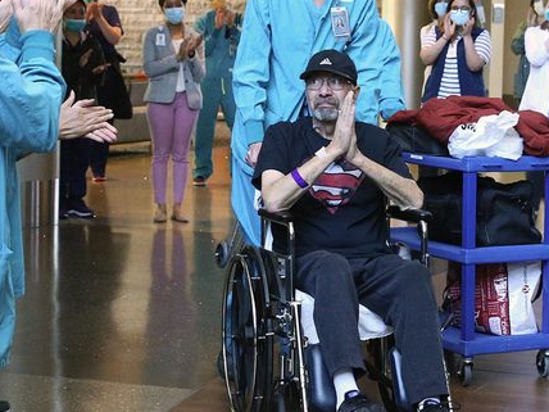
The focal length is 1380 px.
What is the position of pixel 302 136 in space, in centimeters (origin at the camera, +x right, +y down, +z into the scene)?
(9, -22, 434)

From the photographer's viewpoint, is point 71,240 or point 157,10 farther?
point 157,10

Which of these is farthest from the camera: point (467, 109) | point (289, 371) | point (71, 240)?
point (71, 240)

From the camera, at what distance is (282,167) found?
424 cm

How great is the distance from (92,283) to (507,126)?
2.67 metres

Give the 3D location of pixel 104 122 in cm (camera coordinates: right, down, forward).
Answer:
(-37, -18, 300)

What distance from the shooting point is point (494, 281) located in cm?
493

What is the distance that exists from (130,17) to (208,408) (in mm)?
18178

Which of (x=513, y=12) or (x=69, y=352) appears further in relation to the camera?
(x=513, y=12)

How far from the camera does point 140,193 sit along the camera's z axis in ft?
34.4

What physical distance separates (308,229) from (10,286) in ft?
5.54

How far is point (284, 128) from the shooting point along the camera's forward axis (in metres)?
4.34

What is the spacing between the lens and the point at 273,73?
4792 mm

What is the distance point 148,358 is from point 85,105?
2306mm

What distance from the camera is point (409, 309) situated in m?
3.86

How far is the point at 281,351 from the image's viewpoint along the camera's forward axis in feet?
13.0

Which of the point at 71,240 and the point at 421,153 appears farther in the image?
the point at 71,240

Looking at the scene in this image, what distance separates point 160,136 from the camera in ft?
29.6

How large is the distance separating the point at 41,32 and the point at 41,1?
6cm

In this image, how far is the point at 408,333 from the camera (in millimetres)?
3828

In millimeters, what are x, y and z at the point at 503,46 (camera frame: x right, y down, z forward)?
(3667, -2547, 22017)

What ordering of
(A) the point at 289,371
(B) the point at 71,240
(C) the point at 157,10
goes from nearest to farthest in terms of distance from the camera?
(A) the point at 289,371 → (B) the point at 71,240 → (C) the point at 157,10

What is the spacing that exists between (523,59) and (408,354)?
9749mm
